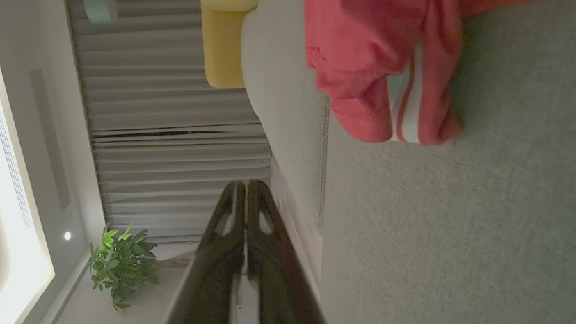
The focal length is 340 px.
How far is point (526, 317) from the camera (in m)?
0.131
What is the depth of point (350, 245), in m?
0.312
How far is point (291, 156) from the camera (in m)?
0.722
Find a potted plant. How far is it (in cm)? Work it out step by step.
Position in the image: (122, 256)
Endpoints: (94, 285), (148, 242)
Size in the image = √((148 − 94)² + (285 − 242)²) = 69 px
Real size ≈ 73.4 cm
Depth = focal length × real size / size in the image = 340 × 73.4 / 69 = 361.7 cm
